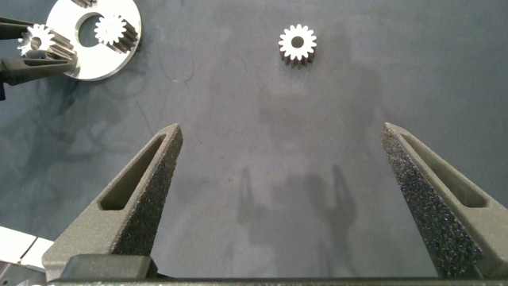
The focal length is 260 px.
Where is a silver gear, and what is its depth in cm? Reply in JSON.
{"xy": [115, 32], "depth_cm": 31.2}
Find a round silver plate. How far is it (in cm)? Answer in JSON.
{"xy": [101, 62], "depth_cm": 34.1}
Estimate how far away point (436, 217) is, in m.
0.083
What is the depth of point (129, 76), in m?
0.340
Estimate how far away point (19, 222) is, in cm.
33.9
